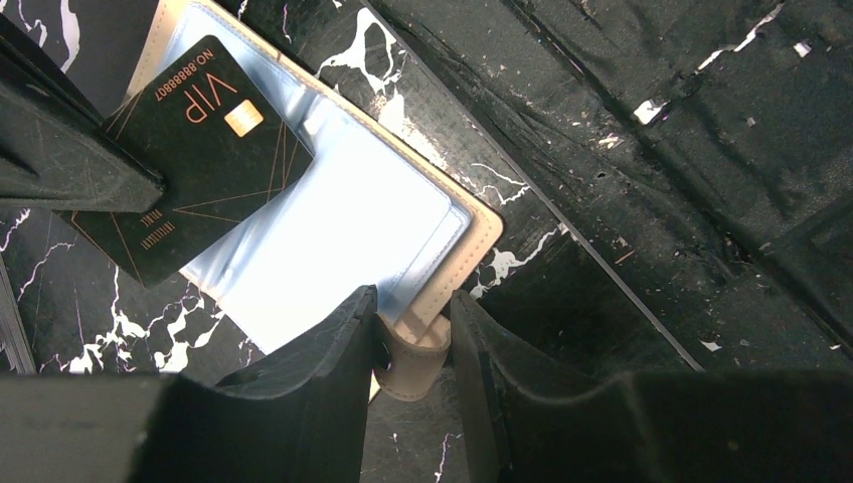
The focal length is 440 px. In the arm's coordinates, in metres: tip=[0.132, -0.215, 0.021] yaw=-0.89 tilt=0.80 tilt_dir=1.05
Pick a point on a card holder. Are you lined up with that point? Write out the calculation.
Card holder: at (415, 331)
Spot straight below the gripper: (415, 294)
Error right in the picture ≈ -0.001 m
Error up in the picture ≈ -0.014 m
Picture right, in the arm's axes = (cos(yaw), sin(yaw)) = (cos(-0.89), sin(-0.89)) = (0.629, -0.777)
Picture up, in the arm's axes = (-sin(yaw), cos(yaw)) = (0.777, 0.629)
Move = error right * picture right + error up * picture up = -0.001 * (0.629, -0.777) + (-0.014) * (0.777, 0.629) = (-0.012, -0.008) m
Goal = tip + move = (0.132, -0.215) + (-0.012, -0.008) = (0.120, -0.223) m
Length of the move = sqrt((-0.012)^2 + (-0.008)^2) = 0.014 m
Lined up (within 0.02 m)? 0.014 < 0.02, so yes
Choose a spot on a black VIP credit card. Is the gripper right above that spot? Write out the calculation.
Black VIP credit card: at (199, 126)
Spot straight below the gripper: (415, 294)
Error right in the picture ≈ -0.071 m
Error up in the picture ≈ 0.058 m
Picture right, in the arm's axes = (cos(yaw), sin(yaw)) = (cos(-0.89), sin(-0.89)) = (0.629, -0.777)
Picture up, in the arm's axes = (-sin(yaw), cos(yaw)) = (0.777, 0.629)
Move = error right * picture right + error up * picture up = -0.071 * (0.629, -0.777) + 0.058 * (0.777, 0.629) = (0.000, 0.092) m
Goal = tip + move = (0.132, -0.215) + (0.000, 0.092) = (0.132, -0.123) m
Length of the move = sqrt(0.000^2 + 0.092^2) = 0.092 m
Lined up (within 0.02 m)? 0.092 >= 0.02, so no
